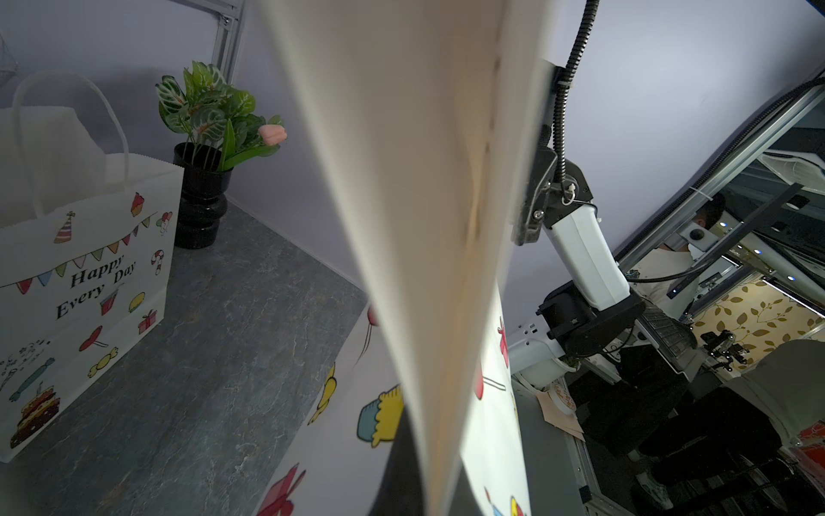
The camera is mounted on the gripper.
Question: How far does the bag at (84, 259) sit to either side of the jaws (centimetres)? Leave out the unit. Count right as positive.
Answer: -32.4

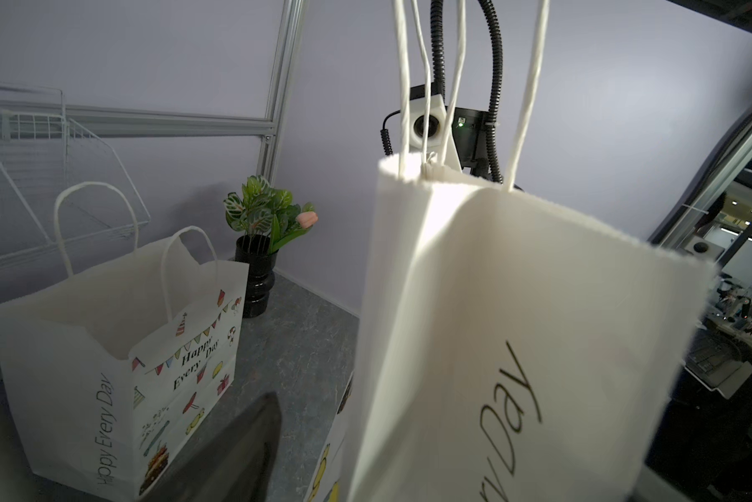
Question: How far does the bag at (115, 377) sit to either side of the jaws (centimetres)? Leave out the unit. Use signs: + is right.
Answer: -30.4

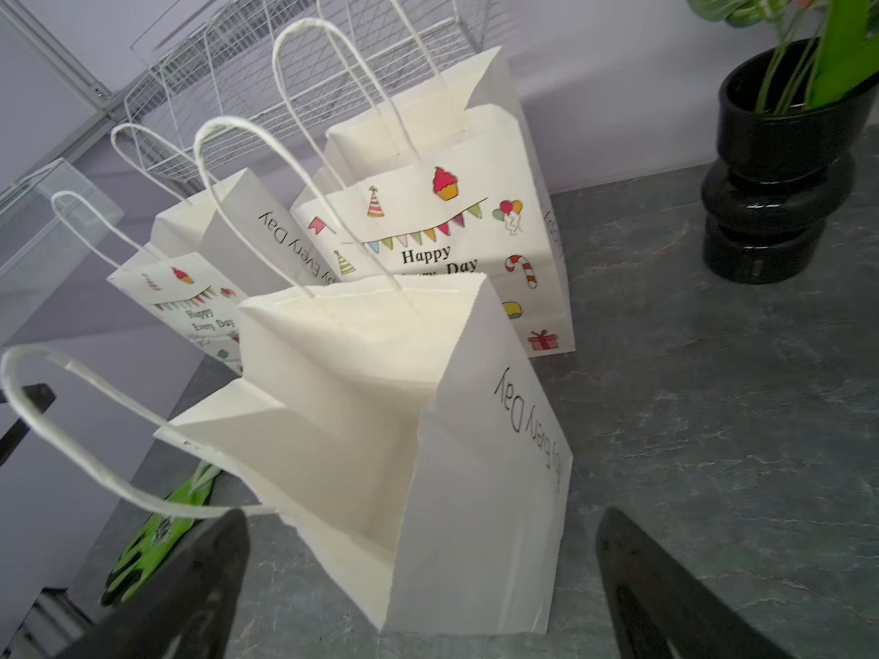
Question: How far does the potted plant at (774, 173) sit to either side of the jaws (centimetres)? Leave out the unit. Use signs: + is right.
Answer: 28.5

